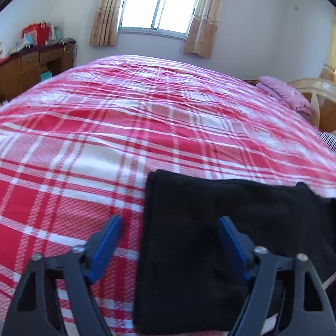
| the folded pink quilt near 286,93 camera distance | 987 mm |
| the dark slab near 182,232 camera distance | 106 mm |
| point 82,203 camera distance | 112 mm |
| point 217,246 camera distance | 104 mm |
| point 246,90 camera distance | 833 mm |
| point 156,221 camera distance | 107 mm |
